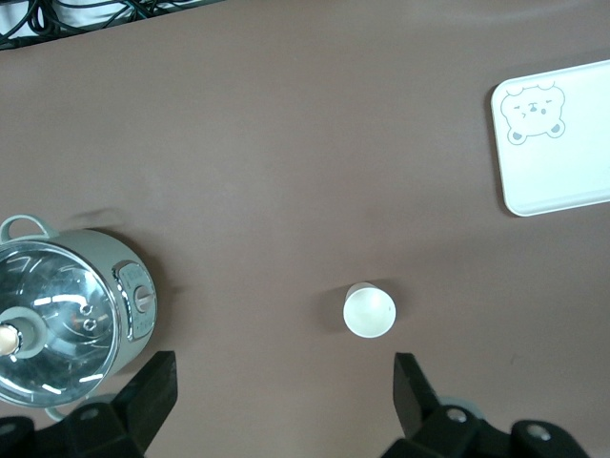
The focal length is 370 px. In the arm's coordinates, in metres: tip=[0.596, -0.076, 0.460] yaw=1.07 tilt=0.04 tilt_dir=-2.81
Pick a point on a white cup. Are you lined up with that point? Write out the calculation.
White cup: pixel (369, 310)
Going straight down, the gripper lands at: (311, 253)
Gap right in the image ≈ 0.086 m
Gap up in the image ≈ -0.076 m
Image right, in the arm's axes = (cos(yaw), sin(yaw)) = (cos(1.07), sin(1.07)) = (0.480, 0.877)
Image up, in the arm's axes = (-sin(yaw), cos(yaw)) = (-0.877, 0.480)
Move = gap right × image right + gap up × image up = 0.086 × (0.480, 0.877) + (-0.076) × (-0.877, 0.480) = (0.108, 0.039) m
Goal = tip + move = (0.596, -0.076) + (0.108, 0.039) = (0.704, -0.037) m
Length of the move = √(0.108² + 0.039²) = 0.115 m
Lined up (within 0.02 m)? 0.115 ≥ 0.02, so no
